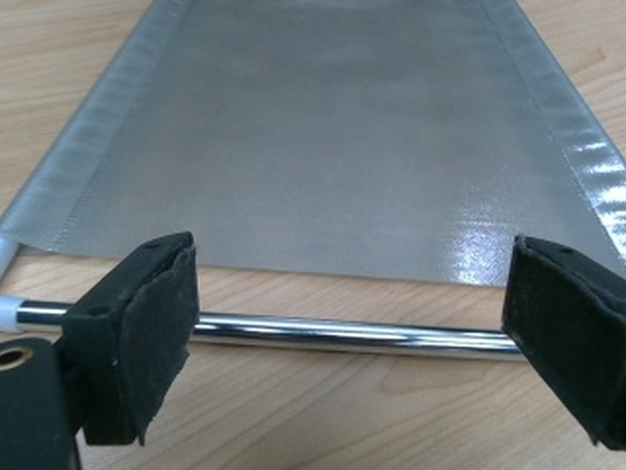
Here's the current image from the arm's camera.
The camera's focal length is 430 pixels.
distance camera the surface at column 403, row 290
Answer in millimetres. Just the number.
159

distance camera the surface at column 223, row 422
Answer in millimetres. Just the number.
125

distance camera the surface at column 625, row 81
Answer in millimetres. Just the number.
272

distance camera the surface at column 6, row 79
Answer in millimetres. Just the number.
231

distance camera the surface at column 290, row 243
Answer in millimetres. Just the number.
170

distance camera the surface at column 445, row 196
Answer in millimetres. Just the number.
193

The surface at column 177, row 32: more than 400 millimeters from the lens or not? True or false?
False

